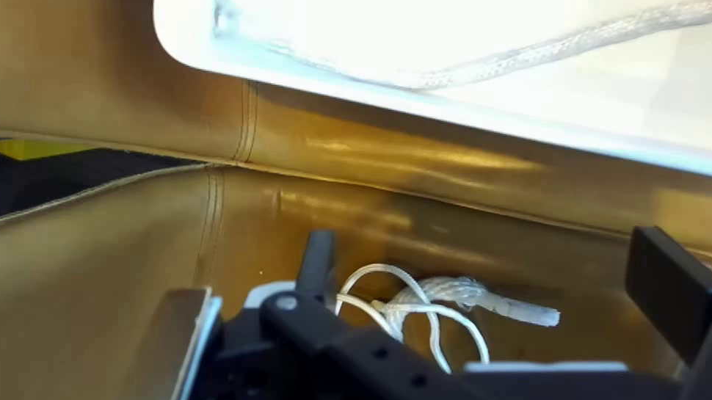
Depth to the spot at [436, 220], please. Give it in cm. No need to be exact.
42 centimeters.
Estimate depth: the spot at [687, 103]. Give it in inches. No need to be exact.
14 inches.
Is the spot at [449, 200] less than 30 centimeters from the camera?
Nope.
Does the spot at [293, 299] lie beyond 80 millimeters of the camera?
Yep.
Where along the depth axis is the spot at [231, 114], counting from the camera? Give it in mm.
400 millimeters.
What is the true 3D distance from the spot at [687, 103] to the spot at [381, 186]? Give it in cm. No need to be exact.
23 centimeters.
